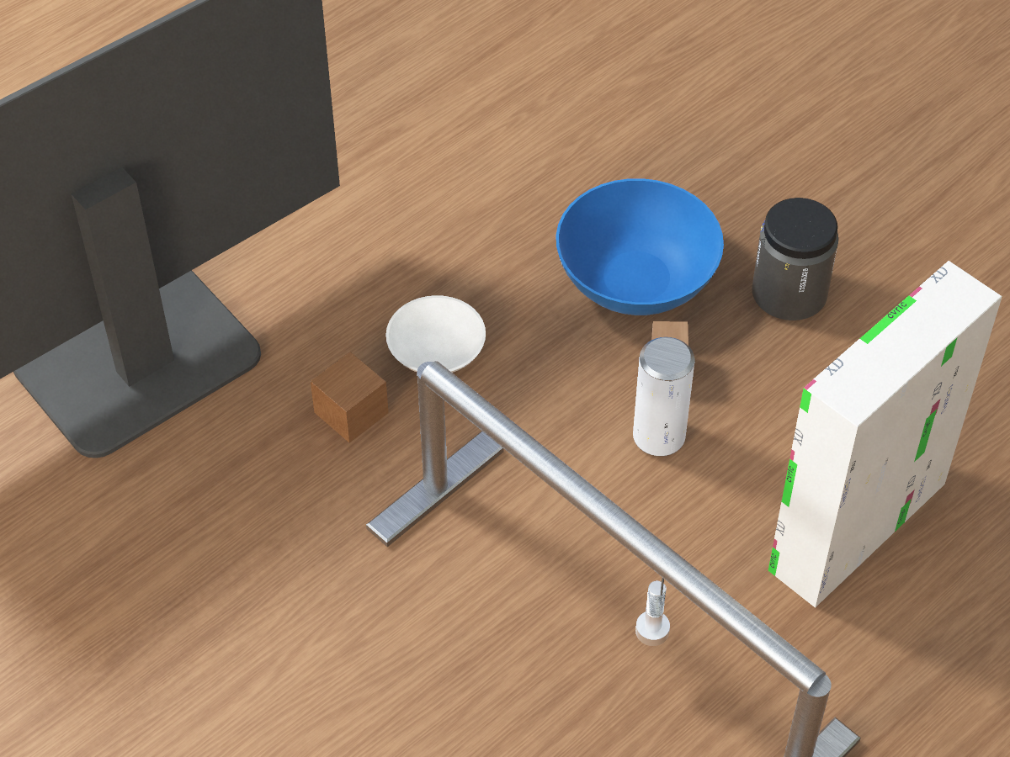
Input: Depth estimate for the cube @ (349, 397), please. Spell it out.
Output: Two hundred one centimetres
Input: Identify whichever of the jar @ (795, 259) and the box @ (880, 431) lies farther from the camera.
Output: The jar
Input: Guess how far the spot at pixel (502, 689) is from the lens. Spell it out.
Output: One hundred eighty-seven centimetres
Input: From where this photo was taken, how far away is the monitor @ (152, 207)? Spell it out.
Output: One hundred ninety-five centimetres
Input: Between the spot at pixel (933, 308) and the spot at pixel (243, 341), which is further from where the shot was taken?
Output: The spot at pixel (243, 341)
